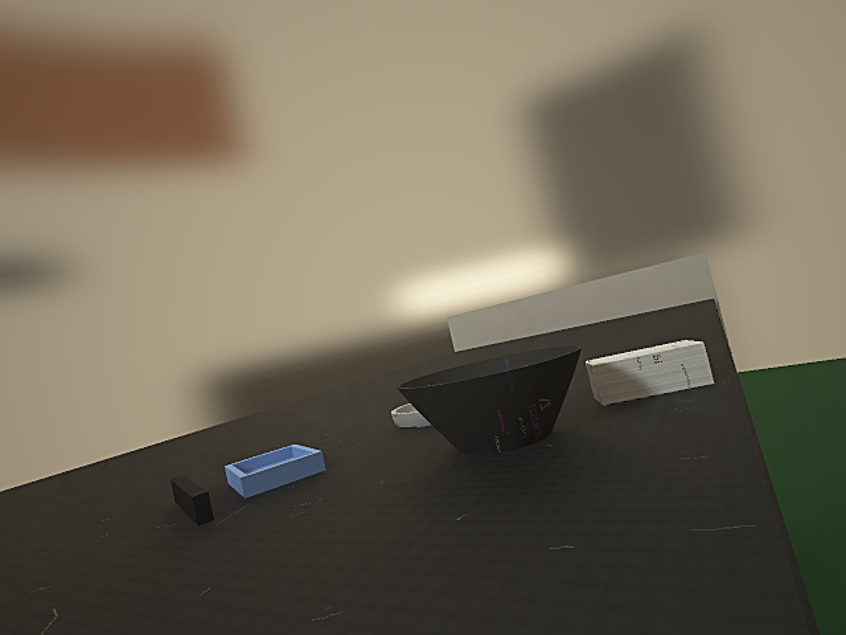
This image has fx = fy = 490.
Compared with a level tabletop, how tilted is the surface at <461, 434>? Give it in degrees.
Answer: Approx. 57°.
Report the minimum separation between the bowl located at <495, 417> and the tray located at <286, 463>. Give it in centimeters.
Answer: Approx. 8.4 centimeters.
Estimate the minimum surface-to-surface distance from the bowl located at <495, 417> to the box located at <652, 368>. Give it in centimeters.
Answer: Approx. 3.1 centimeters.
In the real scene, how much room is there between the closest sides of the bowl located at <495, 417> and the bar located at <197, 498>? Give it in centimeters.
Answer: Approx. 13.8 centimeters.
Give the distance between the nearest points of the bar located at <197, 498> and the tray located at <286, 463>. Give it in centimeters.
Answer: Approx. 2.6 centimeters.
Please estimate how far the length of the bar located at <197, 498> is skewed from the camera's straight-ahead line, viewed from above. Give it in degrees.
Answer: Approx. 35°.
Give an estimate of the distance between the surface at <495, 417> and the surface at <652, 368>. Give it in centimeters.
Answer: Approx. 15.5 centimeters.
